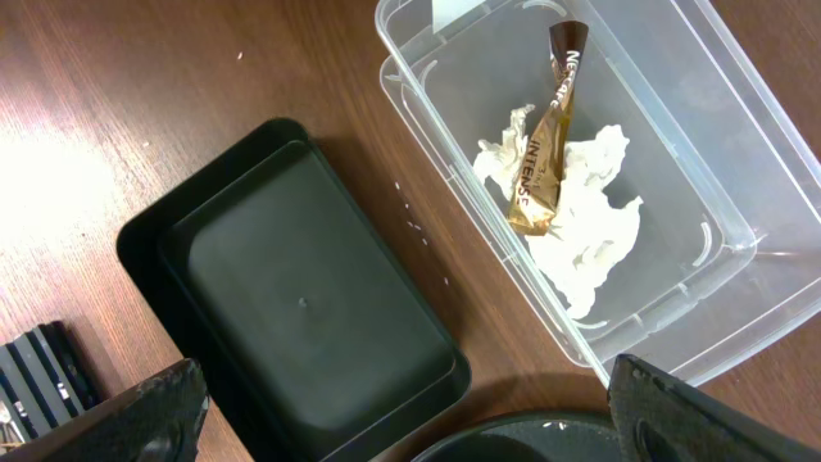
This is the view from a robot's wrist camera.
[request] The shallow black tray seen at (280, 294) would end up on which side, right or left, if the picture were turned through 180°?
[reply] Right
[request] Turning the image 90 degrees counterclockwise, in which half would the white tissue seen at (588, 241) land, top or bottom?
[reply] Top
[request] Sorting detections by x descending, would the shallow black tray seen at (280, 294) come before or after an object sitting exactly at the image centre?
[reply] After
